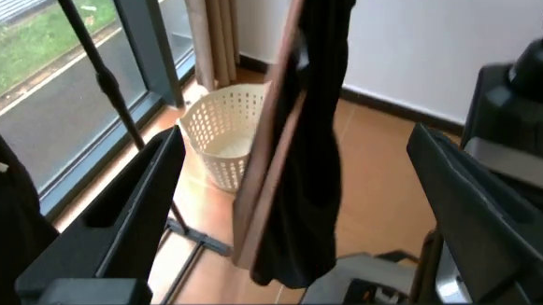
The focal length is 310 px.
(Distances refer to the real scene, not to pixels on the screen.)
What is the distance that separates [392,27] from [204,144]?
1015mm

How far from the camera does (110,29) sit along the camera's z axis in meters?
1.31

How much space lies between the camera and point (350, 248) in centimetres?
124.8

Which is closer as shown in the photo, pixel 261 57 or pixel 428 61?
pixel 428 61

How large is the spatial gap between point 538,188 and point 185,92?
1.65m

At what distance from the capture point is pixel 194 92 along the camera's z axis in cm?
174.6

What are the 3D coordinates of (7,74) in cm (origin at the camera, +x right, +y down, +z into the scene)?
(-88.0, -26.3, 101.5)

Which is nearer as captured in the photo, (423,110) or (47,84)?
(47,84)

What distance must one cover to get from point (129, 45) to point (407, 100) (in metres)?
1.42

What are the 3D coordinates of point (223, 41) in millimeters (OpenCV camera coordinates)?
(-239, -561, 1526)

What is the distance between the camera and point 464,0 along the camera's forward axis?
3.842 feet

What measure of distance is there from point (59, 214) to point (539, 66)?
5.183ft

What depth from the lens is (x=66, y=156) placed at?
1336 millimetres

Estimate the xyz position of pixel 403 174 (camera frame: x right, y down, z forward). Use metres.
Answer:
(0.637, 0.108, 1.458)

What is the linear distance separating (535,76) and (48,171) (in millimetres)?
1580

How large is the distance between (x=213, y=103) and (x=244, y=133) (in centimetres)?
22.0

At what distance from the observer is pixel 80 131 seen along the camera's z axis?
1355 millimetres

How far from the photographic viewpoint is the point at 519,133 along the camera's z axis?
1.422ft

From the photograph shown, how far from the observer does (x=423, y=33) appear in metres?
1.32

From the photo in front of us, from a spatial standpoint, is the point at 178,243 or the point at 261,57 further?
the point at 261,57

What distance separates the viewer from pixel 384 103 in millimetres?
1663
